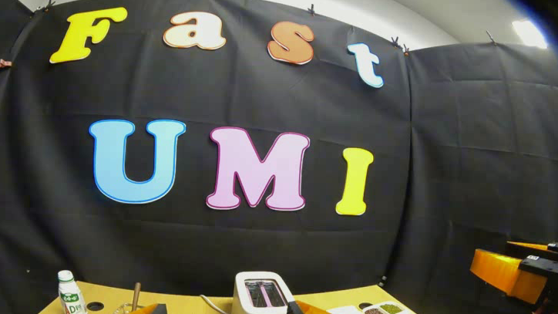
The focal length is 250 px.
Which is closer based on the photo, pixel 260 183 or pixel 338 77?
pixel 260 183

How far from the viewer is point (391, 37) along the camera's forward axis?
47.01 inches

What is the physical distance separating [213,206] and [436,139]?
1066mm

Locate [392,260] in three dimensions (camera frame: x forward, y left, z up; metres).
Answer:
(1.081, -0.611, -0.556)

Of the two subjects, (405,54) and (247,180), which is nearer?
(247,180)

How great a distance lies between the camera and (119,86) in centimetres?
74.1

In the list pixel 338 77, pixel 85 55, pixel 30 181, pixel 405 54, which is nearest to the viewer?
pixel 30 181

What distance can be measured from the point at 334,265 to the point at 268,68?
37.58 inches

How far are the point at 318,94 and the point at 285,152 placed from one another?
0.311m

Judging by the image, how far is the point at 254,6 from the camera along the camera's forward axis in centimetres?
93.1

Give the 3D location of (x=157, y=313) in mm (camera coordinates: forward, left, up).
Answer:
(100, 64, -97)

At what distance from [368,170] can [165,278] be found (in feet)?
3.169

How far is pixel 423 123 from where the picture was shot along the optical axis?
3.596 ft

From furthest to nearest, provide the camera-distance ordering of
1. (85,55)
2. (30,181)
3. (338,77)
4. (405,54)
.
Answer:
(405,54) > (338,77) > (85,55) > (30,181)

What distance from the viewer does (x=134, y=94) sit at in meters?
0.759

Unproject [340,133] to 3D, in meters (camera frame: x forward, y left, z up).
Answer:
(1.001, -0.252, 0.112)

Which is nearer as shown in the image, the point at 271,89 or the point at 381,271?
the point at 271,89

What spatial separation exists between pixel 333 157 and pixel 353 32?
0.766m

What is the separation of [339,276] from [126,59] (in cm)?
135.4

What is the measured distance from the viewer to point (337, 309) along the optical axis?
1.915 feet

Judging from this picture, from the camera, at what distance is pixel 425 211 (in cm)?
103.2

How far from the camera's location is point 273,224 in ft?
2.923

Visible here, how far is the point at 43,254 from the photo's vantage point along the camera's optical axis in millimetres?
556
